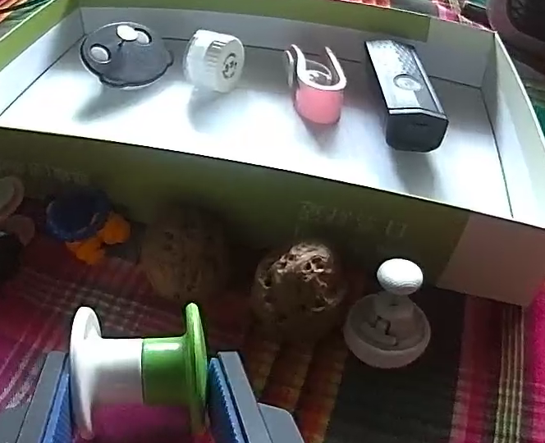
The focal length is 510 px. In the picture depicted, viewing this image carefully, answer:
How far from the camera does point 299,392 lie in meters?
0.14

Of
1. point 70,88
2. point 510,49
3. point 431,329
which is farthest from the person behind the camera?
point 510,49

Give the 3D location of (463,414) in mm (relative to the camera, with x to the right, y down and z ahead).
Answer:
(59, 54, 135)

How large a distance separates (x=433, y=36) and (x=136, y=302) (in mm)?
200

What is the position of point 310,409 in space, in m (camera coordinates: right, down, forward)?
(0.012, 0.051, 0.133)

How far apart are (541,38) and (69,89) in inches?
11.66

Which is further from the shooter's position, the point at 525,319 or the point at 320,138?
the point at 320,138

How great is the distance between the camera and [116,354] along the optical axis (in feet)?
0.36

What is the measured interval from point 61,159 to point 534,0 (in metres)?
0.30

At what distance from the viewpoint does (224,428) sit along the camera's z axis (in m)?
0.10

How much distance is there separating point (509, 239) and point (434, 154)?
0.08 meters

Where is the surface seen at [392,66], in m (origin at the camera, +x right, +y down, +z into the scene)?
(0.058, -0.070, 0.221)

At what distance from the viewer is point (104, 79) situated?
0.22m

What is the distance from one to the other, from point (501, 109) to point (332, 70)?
84 mm

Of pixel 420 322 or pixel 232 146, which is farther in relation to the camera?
pixel 232 146

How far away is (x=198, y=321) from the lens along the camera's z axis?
0.11 m

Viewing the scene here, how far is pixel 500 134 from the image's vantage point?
220mm

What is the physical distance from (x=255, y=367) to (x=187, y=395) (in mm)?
34

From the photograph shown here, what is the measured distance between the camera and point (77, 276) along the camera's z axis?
15.7cm

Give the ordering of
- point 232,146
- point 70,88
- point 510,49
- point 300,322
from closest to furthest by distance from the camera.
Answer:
point 300,322
point 232,146
point 70,88
point 510,49

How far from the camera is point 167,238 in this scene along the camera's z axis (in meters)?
0.14

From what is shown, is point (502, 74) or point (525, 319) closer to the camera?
point (525, 319)

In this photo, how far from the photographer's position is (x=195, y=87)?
9.39 inches
